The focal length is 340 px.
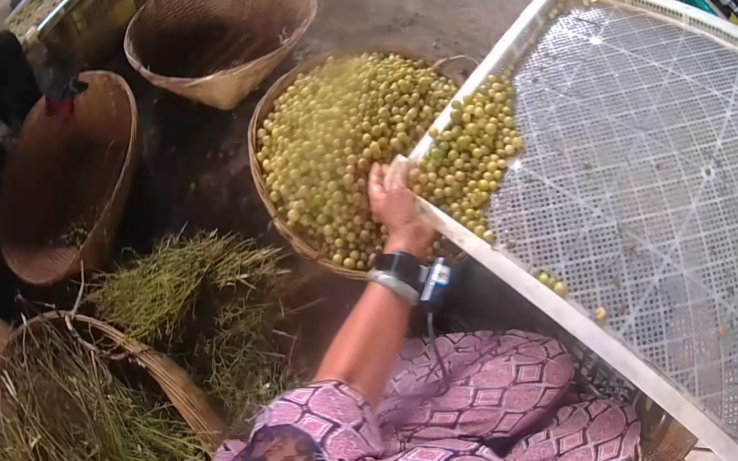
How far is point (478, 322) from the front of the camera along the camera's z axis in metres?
0.728

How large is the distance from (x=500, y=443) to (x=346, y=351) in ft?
1.120

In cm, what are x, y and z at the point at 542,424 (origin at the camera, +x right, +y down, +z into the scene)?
(26.2, 30.4, 41.6)

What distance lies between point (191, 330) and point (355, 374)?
0.390m

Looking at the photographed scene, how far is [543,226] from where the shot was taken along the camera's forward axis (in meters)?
0.414

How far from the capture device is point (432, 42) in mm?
1061

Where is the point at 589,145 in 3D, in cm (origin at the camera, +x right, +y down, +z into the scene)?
(31.1, -12.6, 40.3)

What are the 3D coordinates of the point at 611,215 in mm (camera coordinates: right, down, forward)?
(313, -23, 361)

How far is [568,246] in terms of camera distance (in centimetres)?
38.5

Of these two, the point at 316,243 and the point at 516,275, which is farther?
the point at 316,243

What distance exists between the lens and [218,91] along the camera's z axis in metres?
0.664

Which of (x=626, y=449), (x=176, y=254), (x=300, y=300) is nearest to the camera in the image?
(x=626, y=449)

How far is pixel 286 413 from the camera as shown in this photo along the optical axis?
24.8cm

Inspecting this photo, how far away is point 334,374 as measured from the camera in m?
0.332

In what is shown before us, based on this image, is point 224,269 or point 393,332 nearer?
point 393,332

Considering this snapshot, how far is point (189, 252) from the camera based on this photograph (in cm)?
57.4

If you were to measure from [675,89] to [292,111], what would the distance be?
0.680 meters

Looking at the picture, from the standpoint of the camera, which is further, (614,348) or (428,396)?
(428,396)

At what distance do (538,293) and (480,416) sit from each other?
0.181m

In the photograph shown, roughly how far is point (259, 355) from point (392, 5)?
3.936 feet

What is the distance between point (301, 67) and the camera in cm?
69.7

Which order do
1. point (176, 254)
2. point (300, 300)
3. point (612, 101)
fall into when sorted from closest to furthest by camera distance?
point (612, 101)
point (176, 254)
point (300, 300)

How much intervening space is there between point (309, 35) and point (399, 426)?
111.8 centimetres
